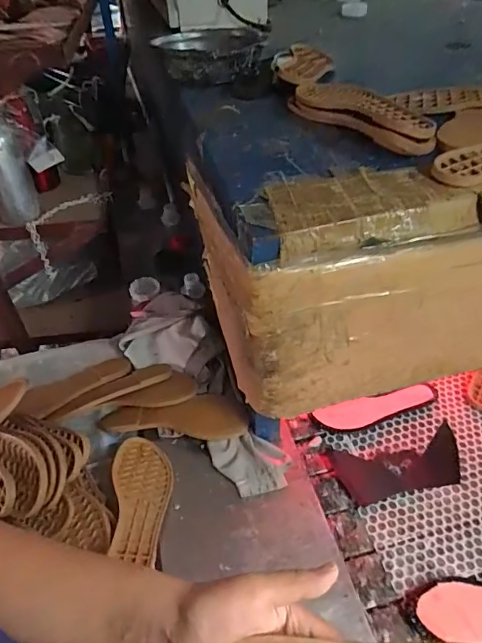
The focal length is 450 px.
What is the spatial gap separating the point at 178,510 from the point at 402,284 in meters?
0.448

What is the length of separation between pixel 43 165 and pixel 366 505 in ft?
2.698

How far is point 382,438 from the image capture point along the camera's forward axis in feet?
2.525

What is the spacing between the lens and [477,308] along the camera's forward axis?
598 millimetres

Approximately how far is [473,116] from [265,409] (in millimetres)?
518

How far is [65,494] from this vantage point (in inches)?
24.97

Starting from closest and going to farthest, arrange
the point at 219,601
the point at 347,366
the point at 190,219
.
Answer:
the point at 219,601 < the point at 347,366 < the point at 190,219

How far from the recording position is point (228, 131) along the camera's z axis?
0.677 m

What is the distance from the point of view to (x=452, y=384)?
0.834 m

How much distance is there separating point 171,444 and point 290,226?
1.415ft

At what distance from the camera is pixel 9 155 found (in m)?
0.857

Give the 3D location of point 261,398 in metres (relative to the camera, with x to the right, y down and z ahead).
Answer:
(0.028, 0.107, 0.627)

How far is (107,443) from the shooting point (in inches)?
29.75

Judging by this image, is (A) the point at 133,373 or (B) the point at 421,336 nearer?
(B) the point at 421,336

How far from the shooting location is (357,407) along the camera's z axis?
79.3 centimetres

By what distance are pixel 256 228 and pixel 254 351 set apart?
16.7 centimetres

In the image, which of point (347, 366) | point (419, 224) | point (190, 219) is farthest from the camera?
point (190, 219)

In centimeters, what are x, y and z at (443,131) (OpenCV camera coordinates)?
(27.6, -25.8, 61.5)

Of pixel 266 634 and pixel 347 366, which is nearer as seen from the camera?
pixel 266 634

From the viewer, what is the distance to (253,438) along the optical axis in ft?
2.395

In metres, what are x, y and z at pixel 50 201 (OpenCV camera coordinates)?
(-0.448, -0.284, 1.067)

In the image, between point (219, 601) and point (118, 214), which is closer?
point (219, 601)

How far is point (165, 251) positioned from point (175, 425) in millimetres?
591
